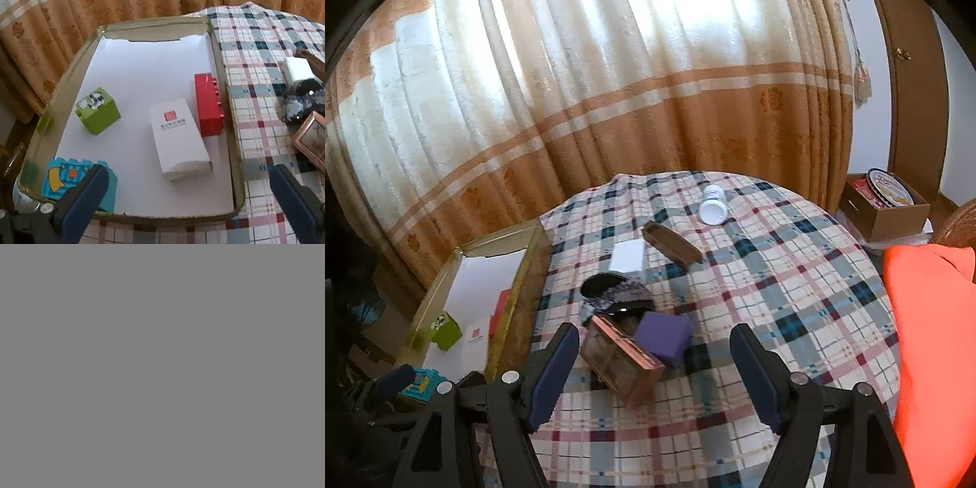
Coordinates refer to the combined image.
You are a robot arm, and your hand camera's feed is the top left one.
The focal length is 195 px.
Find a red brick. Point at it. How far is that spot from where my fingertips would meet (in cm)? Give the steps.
Where the fingertips would meet: at (188, 161), depth ≈ 13.1 cm
Red brick: at (208, 104), depth ≈ 18.5 cm
Ahead = object depth - fingertip depth = 18.5 - 13.1 = 5.4 cm
Right of the fingertips ≈ 2.0 cm
Down from the fingertips ≈ -4.0 cm
Distance = sqrt(ahead^2 + right^2 + down^2) = sqrt(5.4^2 + 2.0^2 + (-4.0)^2) = 7.0 cm
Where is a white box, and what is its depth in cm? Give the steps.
Pixel: (179, 144)
Opposite edges: (155, 146), (200, 134)
Size in pixels = sqrt((200 - 155)^2 + (146 - 134)^2) = 47 px
Physical size ≈ 4.1 cm
Distance = focal length * physical size / size in pixels = 195 * 4.1 / 47 = 17.0 cm
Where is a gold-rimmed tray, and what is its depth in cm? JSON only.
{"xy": [234, 122], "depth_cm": 15.5}
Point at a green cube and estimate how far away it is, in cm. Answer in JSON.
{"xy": [97, 111], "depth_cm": 18.9}
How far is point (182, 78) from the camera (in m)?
0.256
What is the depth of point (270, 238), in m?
0.132
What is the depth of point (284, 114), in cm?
20.2
